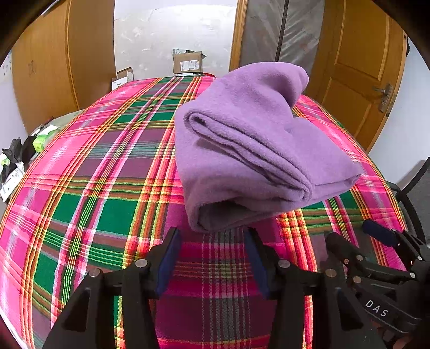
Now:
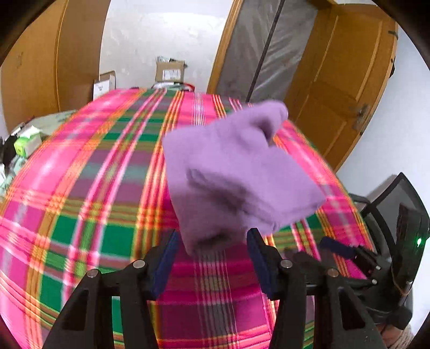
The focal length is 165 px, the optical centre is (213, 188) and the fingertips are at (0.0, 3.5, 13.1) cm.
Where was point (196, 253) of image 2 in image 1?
[206, 229]
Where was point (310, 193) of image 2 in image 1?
[344, 166]
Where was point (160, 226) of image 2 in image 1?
[166, 198]
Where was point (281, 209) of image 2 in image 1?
[312, 178]
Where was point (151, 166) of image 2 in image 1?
[162, 141]
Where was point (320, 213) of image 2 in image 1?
[355, 192]
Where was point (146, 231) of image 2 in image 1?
[150, 204]
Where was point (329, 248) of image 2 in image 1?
[368, 232]
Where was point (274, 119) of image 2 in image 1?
[293, 79]
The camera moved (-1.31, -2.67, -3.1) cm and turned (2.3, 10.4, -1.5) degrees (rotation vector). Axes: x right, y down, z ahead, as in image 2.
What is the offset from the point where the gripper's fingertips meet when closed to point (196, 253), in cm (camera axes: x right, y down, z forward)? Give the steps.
Same point in image 1: (206, 229)
Lens distortion: small
Without the rotation = (206, 229) rotated by (-2.3, -10.4, 1.5) degrees = (174, 237)
Shift in x = 174 - 196 = -22 px
Pixels from centre = 174 - 213 = -39 px
Depth = (focal length · move right - pixels from centre · move ahead) / shift = (165 · (-1.31) - (-39) · (-3.1)) / (-22) = (-216.15 - 120.9) / (-22) = -337.05 / (-22) = 15.3 cm
Right of the camera ≈ -1.6 cm
Down from the camera ≈ 6.4 cm
From the fingertips = (right, down, depth) - fingertips = (-1.6, 6.4, 15.3) - (0.0, 3.5, 13.1) = (-1.6, 2.9, 2.2) cm
Between the fingers? no
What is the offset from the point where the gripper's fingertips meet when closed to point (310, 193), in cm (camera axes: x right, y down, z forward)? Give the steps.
Same point in image 1: (344, 166)
Lens distortion: too large to triangulate
Depth by eye ≈ 22.8 cm
Right of the camera ≈ 15.4 cm
Down from the camera ≈ 0.8 cm
From the fingertips = (right, down, depth) - fingertips = (15.4, 0.8, 22.8) - (0.0, 3.5, 13.1) = (15.4, -2.7, 9.7) cm
Between the fingers? no
